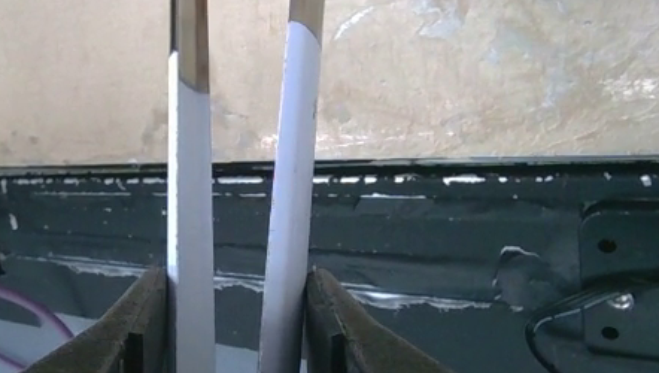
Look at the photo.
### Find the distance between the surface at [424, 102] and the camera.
27.7 centimeters.

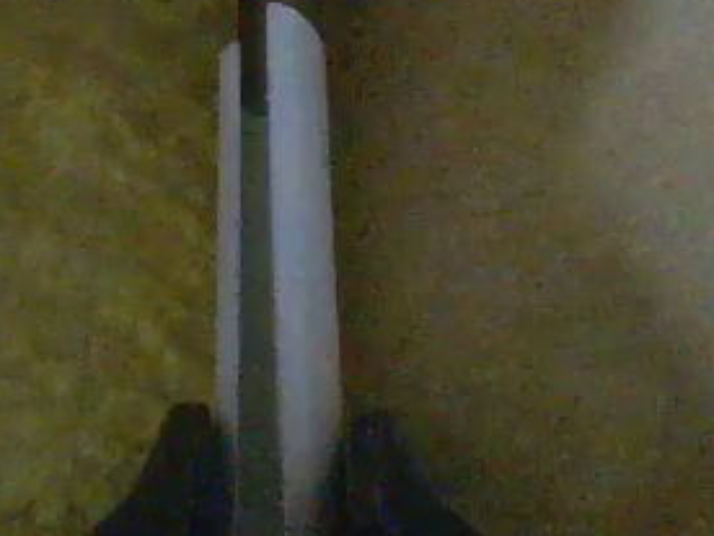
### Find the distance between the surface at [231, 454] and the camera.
11.5 centimeters.

